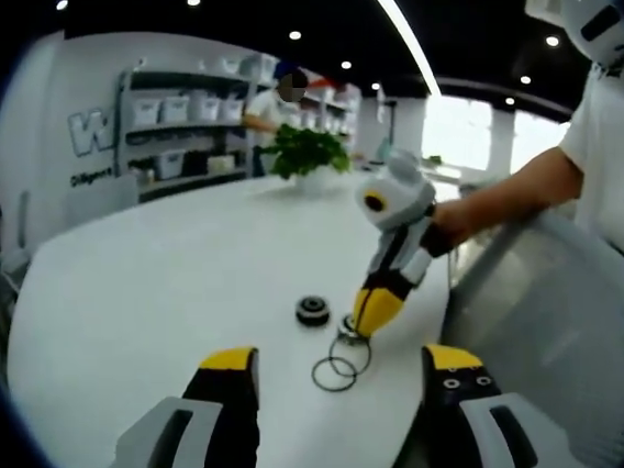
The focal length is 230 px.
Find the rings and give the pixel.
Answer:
[342, 364]

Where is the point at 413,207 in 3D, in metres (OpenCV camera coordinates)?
(0.100, -0.027, 0.215)

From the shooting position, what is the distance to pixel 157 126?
1.541 metres

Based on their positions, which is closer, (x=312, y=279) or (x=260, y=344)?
(x=260, y=344)

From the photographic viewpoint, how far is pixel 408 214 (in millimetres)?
225

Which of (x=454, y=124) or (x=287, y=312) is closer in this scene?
(x=287, y=312)

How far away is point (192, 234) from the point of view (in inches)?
21.49

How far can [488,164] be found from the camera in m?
3.748

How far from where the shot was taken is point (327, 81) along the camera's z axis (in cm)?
355.5

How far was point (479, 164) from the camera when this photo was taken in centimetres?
386.5

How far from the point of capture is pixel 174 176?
2031 millimetres

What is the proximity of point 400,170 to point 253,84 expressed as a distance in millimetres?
2641

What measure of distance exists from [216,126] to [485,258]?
2634 mm

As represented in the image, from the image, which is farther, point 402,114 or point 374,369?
point 402,114

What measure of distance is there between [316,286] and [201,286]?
7.34 inches

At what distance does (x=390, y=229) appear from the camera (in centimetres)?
26.0

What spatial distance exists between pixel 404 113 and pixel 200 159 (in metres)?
4.544

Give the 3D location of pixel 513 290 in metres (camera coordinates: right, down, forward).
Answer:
(0.234, 0.066, 0.192)

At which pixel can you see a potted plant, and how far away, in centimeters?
(305, 147), 86.1 centimeters
